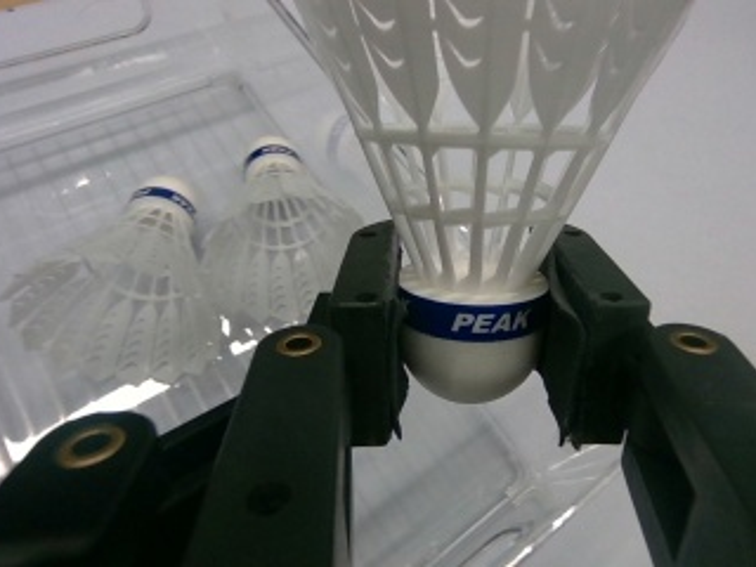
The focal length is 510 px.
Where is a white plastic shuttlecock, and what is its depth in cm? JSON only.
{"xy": [112, 310], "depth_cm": 20.4}
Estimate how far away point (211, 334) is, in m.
0.207
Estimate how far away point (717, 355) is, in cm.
7.3
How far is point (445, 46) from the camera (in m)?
0.061
